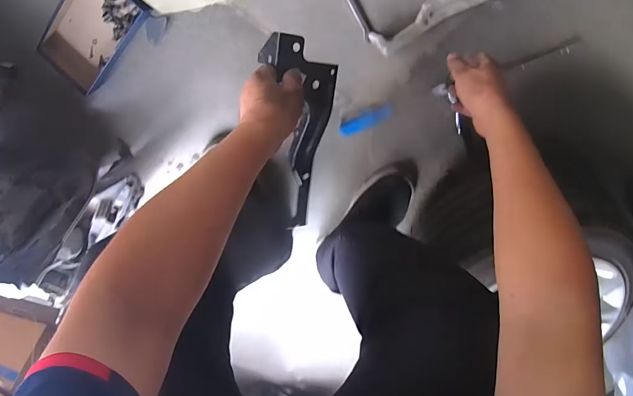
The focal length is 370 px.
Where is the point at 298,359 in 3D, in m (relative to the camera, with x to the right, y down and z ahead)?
(-0.064, 0.601, 1.299)

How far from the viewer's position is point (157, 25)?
22.89 inches

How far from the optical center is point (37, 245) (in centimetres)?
55.8

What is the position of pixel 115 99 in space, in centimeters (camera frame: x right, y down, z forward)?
(-40.8, -21.0, 66.8)

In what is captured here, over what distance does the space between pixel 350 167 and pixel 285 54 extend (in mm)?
322

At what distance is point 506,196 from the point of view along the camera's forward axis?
340 millimetres

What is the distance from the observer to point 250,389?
118.5cm

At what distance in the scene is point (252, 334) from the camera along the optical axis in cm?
120.3

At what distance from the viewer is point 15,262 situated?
0.520 m

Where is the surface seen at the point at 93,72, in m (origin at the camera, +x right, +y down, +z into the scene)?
(-0.441, -0.262, 0.622)

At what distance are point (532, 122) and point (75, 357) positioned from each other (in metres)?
0.772

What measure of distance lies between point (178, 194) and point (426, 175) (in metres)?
0.556

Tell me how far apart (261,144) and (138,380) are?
10.29 inches

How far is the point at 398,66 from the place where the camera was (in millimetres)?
613

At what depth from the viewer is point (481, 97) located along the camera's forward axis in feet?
1.333

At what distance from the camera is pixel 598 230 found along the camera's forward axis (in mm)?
548

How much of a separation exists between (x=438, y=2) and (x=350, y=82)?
21.4 centimetres

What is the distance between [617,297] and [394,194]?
564mm
